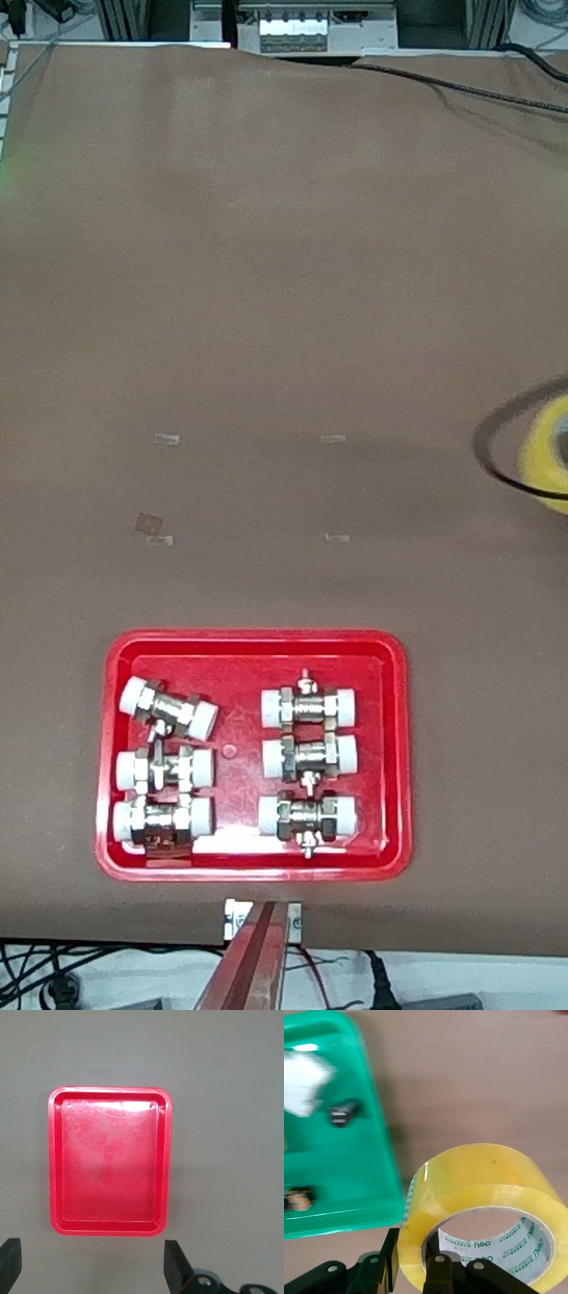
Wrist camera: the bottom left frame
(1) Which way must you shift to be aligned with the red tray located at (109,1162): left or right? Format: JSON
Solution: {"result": "right"}
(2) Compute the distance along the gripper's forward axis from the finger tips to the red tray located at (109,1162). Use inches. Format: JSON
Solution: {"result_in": 15.9}
